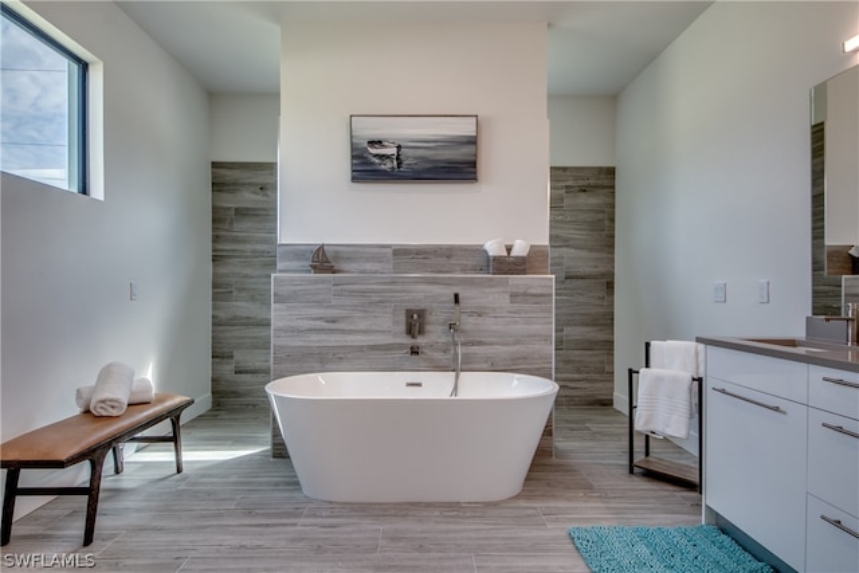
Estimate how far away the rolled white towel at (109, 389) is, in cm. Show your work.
Edges: (118, 361), (105, 417)
True size: about 29.6 cm
Size in the image = sqrt((118 - 105)^2 + (417 - 361)^2) = 57 px
Focal length: about 480 px
Depth = focal length * true size / size in the image = 480 * 29.6 / 57 = 249.3 cm
